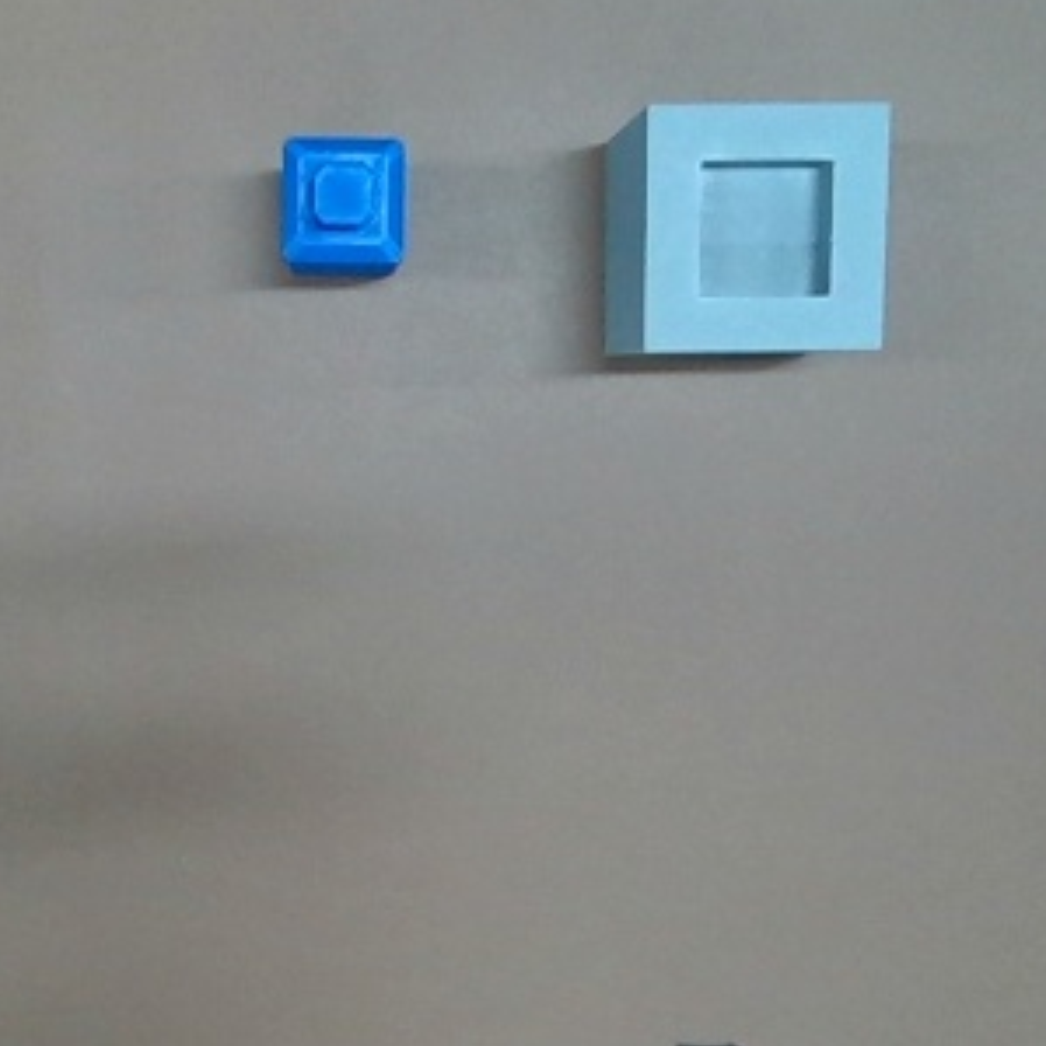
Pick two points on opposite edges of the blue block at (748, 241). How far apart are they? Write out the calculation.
Real size ≈ 9.0 cm
Edges: (748, 106), (748, 351)
Size in the image = 351 - 106 = 245 px
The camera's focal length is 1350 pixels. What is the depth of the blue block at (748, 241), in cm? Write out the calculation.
Distance = focal length × real size / size in the image = 1350 × 9.0 / 245 = 49.6 cm
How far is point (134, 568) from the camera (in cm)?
58.7
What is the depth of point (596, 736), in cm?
60.1
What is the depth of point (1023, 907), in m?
0.616
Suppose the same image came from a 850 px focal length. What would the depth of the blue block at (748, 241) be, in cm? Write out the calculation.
Distance = focal length × real size / size in the image = 850 × 9.0 / 245 = 31.2 cm
